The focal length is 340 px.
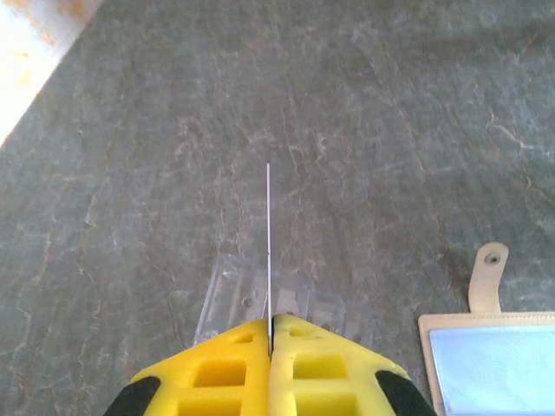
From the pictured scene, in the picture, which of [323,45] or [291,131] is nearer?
[291,131]

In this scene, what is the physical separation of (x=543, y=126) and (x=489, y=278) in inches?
7.21

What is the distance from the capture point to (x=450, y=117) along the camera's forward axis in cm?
34.7

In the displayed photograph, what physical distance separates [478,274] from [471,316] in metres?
0.032

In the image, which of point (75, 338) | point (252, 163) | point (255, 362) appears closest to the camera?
point (255, 362)

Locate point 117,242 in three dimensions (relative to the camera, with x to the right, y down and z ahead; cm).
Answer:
(-14.7, 3.2, 32.1)

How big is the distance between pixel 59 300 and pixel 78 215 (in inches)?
3.36

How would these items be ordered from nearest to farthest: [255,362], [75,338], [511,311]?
[255,362] < [511,311] < [75,338]

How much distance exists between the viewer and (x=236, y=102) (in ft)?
1.279

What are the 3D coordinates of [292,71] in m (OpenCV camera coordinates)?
(0.023, -0.163, 0.404)

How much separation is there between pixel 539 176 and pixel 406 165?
116 millimetres

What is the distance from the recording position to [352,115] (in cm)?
36.2

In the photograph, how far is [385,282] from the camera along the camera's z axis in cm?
27.6

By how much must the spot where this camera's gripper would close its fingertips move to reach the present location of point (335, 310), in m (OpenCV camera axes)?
(0.048, 0.046, 0.176)

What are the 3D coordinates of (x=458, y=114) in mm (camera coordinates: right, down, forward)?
(190, -97, 348)

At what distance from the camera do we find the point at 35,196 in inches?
14.11

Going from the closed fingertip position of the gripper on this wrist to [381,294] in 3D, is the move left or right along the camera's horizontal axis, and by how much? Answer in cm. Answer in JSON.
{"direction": "right", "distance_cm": 8.5}

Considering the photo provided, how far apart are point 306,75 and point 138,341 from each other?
32.6cm

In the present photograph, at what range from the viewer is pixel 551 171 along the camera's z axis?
0.306 meters

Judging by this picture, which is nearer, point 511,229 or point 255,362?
point 255,362

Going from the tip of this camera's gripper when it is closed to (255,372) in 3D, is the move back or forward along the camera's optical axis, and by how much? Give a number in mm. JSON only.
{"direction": "back", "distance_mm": 29}

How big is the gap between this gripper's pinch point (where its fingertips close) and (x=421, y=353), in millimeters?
202

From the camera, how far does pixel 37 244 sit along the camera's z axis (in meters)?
0.330

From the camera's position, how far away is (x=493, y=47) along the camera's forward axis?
1.269 ft

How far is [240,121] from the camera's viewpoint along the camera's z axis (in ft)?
1.231

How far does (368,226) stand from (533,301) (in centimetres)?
13.4

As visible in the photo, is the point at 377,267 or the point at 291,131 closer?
the point at 377,267
